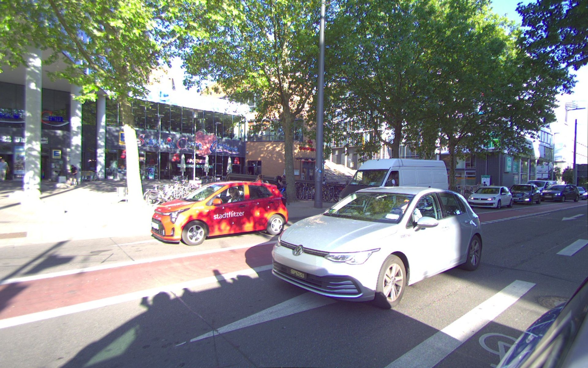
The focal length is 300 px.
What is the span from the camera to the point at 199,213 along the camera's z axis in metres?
7.15

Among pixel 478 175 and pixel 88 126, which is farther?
pixel 478 175

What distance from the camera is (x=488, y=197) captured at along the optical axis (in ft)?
62.9

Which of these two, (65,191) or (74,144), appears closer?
(65,191)

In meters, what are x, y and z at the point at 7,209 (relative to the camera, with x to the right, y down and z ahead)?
(-11.53, 1.15, 12.41)

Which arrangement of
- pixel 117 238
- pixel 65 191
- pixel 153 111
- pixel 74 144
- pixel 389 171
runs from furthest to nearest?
pixel 153 111 > pixel 74 144 > pixel 65 191 > pixel 389 171 > pixel 117 238

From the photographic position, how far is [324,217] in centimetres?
461

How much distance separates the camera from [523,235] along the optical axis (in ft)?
28.4

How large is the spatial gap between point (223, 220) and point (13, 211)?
32.6 feet

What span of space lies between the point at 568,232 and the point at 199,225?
10.9 meters

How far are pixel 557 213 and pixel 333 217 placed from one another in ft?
54.8

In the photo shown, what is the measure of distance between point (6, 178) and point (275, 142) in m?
30.3

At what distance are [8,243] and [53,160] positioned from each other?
1069 inches

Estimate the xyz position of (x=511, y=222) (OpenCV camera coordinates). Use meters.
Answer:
(8.54, 1.56, 11.72)

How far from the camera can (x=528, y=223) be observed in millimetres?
11513

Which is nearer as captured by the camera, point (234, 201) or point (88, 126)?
point (234, 201)

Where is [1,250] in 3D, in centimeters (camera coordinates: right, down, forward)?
(-595, 138, 627)

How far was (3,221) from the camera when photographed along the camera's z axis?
9012 mm

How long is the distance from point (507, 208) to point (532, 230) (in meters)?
9.91

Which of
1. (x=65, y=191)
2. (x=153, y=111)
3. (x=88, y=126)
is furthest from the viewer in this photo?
(x=153, y=111)

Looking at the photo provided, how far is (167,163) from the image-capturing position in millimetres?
42263

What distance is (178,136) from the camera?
132 ft

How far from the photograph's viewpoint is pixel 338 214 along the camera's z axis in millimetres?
4739
